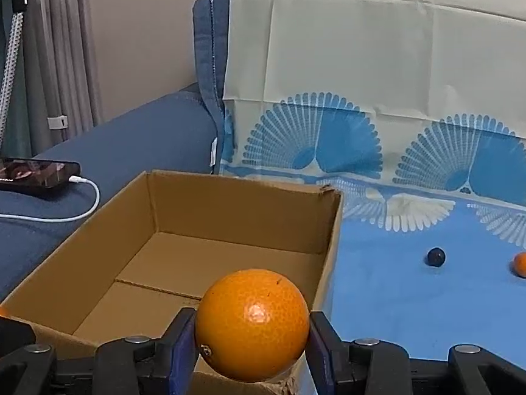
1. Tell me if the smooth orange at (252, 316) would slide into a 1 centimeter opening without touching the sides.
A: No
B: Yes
A
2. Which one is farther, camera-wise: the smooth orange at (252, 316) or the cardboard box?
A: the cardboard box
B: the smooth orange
A
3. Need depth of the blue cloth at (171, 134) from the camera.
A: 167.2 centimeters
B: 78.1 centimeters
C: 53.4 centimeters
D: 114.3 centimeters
B
